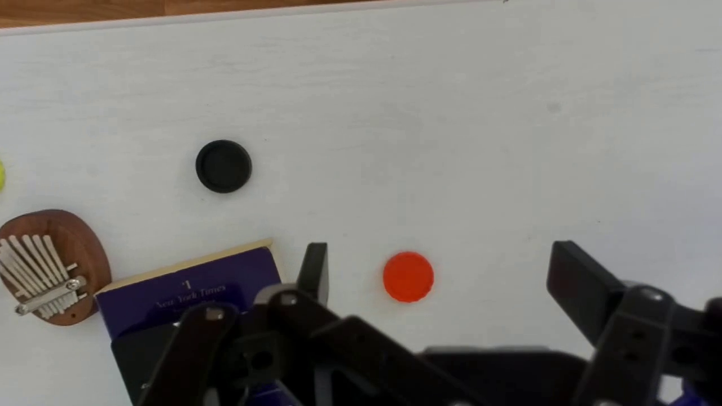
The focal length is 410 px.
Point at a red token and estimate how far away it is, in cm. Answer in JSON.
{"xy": [409, 277], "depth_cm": 26.0}
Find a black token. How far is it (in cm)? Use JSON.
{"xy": [224, 167], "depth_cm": 24.8}
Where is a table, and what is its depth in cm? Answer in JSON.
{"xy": [485, 141], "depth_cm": 25.3}
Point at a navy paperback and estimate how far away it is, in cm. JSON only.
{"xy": [191, 287], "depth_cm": 23.0}
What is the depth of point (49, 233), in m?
0.236
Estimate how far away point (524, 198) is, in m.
0.258
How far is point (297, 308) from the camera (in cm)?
10.9
